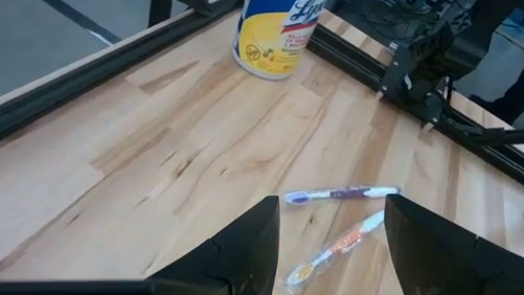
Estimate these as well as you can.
the toothbrush at 348,240 L/R of the fingertips:
right
remaining stroke from the fingertips to the toothbrush at 348,240:
23.5 centimeters
Image-frame vertical shift to point the gripper at the toothbrush at 348,240:
down
